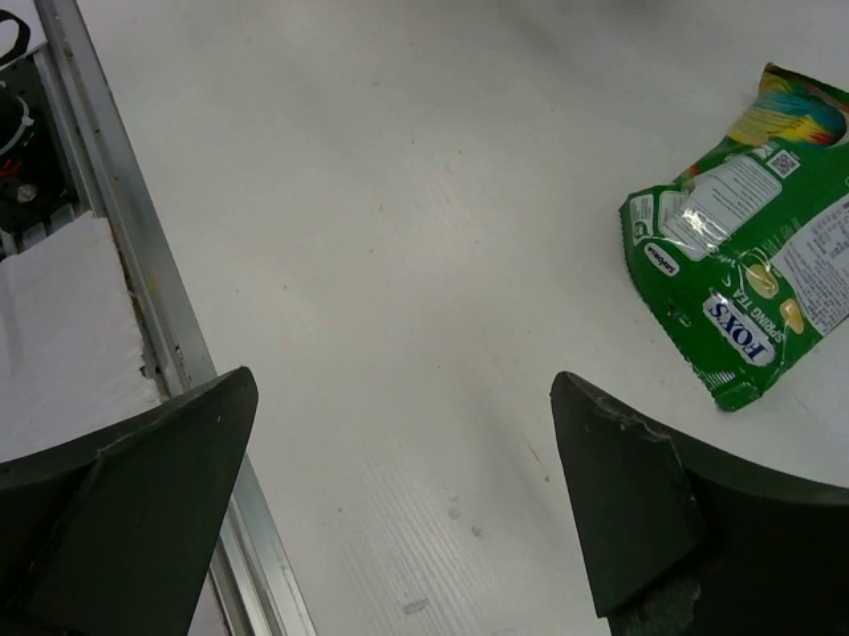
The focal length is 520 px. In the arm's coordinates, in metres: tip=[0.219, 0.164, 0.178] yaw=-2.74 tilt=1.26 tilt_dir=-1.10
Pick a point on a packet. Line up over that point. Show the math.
Packet: at (738, 245)
Where the gripper would land: (473, 454)
Offset right in the picture ~ 0.145 m
Offset up in the picture ~ 0.098 m
Picture right, in the arm's axes = (cos(yaw), sin(yaw)) = (cos(-2.74), sin(-2.74)) = (-0.920, -0.391)
Picture up, in the arm's axes = (-sin(yaw), cos(yaw)) = (0.391, -0.920)
Move = offset right * picture right + offset up * picture up = 0.145 * (-0.920, -0.391) + 0.098 * (0.391, -0.920) = (-0.095, -0.147) m
Target = tip + move = (0.219, 0.164) + (-0.095, -0.147) = (0.124, 0.017) m
Length of the move = sqrt((-0.095)**2 + (-0.147)**2) = 0.175 m
Lined up before moving (within 0.02 m)? 0.175 >= 0.02, so no
